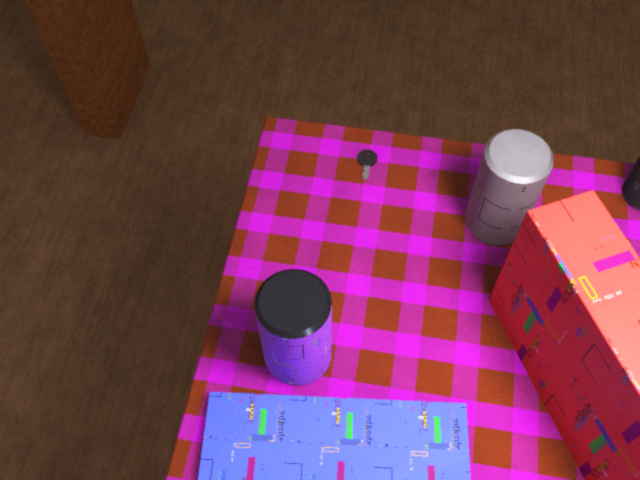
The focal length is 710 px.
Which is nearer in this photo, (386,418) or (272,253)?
(386,418)

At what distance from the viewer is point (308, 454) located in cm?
64.7

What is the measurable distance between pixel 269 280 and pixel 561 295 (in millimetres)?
242

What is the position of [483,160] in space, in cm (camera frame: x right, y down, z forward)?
(15.8, -7.7, 69.2)

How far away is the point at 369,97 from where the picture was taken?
2.102 metres

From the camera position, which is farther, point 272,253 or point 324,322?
point 272,253

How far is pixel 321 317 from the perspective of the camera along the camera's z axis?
0.596 meters

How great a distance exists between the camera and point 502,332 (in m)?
0.719

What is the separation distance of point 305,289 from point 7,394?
128.9 cm

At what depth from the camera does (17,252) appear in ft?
6.029

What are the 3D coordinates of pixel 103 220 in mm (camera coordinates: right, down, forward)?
(-572, -52, 1886)

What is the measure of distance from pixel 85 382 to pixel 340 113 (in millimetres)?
1012

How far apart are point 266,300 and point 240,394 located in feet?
0.405

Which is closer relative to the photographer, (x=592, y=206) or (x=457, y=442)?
(x=592, y=206)

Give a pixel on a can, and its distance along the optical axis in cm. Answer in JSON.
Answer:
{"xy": [295, 325], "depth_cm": 59.2}

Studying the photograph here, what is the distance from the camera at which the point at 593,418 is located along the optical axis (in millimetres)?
591

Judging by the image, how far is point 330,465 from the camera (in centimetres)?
64.2

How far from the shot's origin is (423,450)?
2.126 ft
